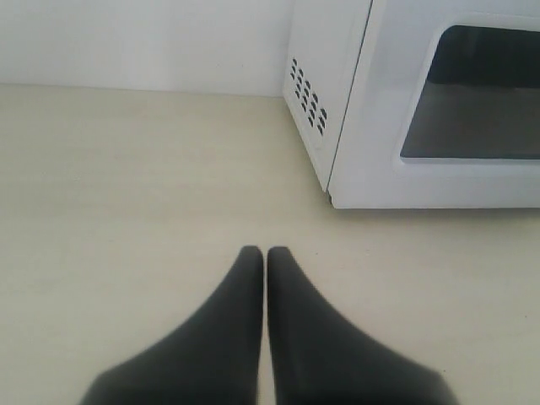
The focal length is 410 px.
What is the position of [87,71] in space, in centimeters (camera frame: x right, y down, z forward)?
(-27.6, -17.2, 63.9)

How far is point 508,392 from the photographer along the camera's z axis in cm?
29.1

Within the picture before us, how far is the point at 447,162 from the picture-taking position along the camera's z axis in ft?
1.364

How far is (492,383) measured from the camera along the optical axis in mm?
296

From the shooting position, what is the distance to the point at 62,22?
1.947 ft

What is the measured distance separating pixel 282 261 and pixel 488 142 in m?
0.387

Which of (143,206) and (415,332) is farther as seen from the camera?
(143,206)

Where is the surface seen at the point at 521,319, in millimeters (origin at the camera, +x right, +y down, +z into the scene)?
(209, 112, 347)

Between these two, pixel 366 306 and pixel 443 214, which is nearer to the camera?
pixel 366 306

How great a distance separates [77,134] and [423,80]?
16.39 inches

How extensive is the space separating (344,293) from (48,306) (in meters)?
0.233

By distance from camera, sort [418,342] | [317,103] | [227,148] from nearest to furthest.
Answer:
[418,342], [317,103], [227,148]

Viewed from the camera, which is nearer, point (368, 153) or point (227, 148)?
point (368, 153)

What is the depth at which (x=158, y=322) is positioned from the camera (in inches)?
12.26

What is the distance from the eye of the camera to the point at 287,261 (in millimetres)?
104

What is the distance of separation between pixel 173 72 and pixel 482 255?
49.8 cm

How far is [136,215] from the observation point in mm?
412

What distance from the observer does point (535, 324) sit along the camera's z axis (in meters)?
0.345

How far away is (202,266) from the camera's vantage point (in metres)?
0.362

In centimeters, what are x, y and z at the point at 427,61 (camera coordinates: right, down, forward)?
(12.9, -9.9, 33.9)

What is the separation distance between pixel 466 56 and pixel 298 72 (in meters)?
0.258

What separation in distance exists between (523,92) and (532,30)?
72mm

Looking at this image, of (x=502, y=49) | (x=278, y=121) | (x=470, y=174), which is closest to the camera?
(x=502, y=49)
